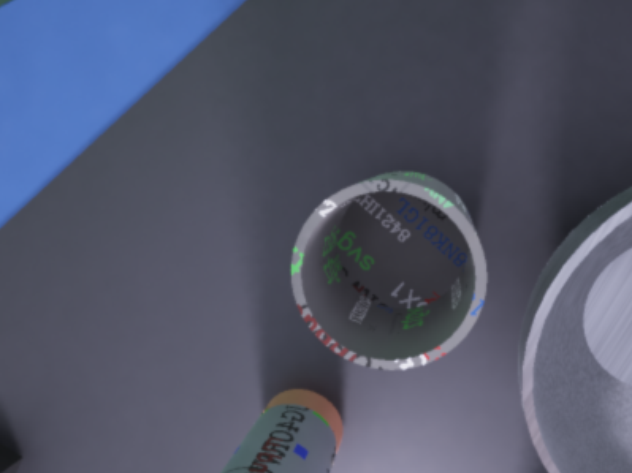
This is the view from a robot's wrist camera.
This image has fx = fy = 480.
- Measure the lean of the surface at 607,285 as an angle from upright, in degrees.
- 90°
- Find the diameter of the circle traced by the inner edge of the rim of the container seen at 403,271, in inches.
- 2.3 inches
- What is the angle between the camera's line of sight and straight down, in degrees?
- 18°
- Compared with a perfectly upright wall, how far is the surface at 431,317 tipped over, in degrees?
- 0°
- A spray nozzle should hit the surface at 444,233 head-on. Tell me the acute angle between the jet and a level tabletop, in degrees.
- 90°
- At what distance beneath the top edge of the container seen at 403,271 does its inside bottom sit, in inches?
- 2.2 inches
